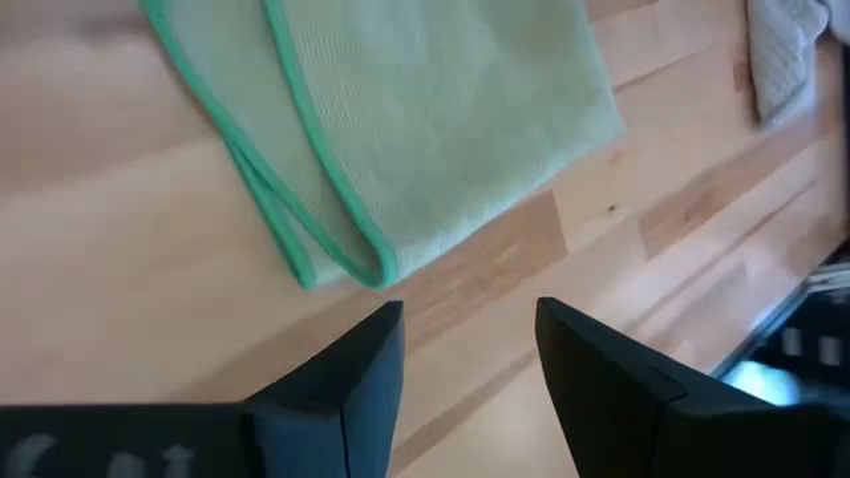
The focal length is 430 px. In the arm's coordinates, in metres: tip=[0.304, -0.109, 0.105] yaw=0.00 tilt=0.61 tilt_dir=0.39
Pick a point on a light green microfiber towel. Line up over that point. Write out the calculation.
Light green microfiber towel: pixel (403, 108)
Spot straight below the gripper: (332, 262)
Error right in the image: about 0.042 m
Error up in the image: about 0.072 m
Image right, in the arm's axes = (cos(yaw), sin(yaw)) = (cos(0.00), sin(0.00)) = (1.000, 0.000)
Image up, in the arm's axes = (-sin(yaw), cos(yaw)) = (0.000, 1.000)
Move = error right * image right + error up * image up = 0.042 * (1.000, 0.000) + 0.072 * (0.000, 1.000) = (0.042, 0.072) m
Goal = tip + move = (0.304, -0.109) + (0.042, 0.072) = (0.346, -0.037) m
Length of the move = sqrt(0.042^2 + 0.072^2) = 0.083 m
Lined up to begin with (within 0.02 m)? 0.083 >= 0.02, so no
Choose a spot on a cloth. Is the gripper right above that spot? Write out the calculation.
Cloth: pixel (786, 20)
Spot straight below the gripper: (332, 262)
Error right in the image: about 0.388 m
Error up in the image: about 0.168 m
Image right, in the arm's axes = (cos(yaw), sin(yaw)) = (cos(0.00), sin(0.00)) = (1.000, 0.000)
Image up, in the arm's axes = (-sin(yaw), cos(yaw)) = (0.000, 1.000)
Move = error right * image right + error up * image up = 0.388 * (1.000, 0.000) + 0.168 * (0.000, 1.000) = (0.388, 0.168) m
Goal = tip + move = (0.304, -0.109) + (0.388, 0.168) = (0.692, 0.059) m
Length of the move = sqrt(0.388^2 + 0.168^2) = 0.423 m
Lined up (within 0.02 m)? 0.423 >= 0.02, so no
